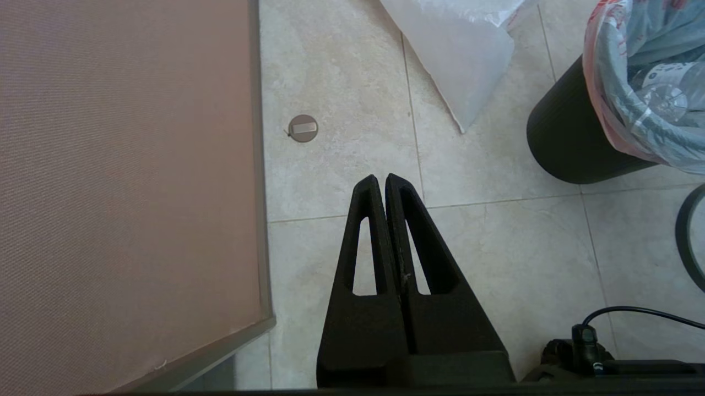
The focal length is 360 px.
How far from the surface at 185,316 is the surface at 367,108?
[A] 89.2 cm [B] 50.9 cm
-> [B] 50.9 cm
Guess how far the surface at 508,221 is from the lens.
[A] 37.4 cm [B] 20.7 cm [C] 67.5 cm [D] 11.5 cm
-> [C] 67.5 cm
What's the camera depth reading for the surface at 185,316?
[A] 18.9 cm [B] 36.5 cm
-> [B] 36.5 cm
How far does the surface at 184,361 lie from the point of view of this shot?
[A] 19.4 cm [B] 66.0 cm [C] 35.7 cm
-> [C] 35.7 cm
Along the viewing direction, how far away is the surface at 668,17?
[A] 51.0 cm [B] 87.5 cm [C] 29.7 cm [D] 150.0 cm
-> [A] 51.0 cm
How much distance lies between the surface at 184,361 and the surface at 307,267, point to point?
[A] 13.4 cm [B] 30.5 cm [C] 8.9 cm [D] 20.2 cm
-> [B] 30.5 cm
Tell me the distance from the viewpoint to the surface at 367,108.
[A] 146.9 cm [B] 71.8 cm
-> [B] 71.8 cm
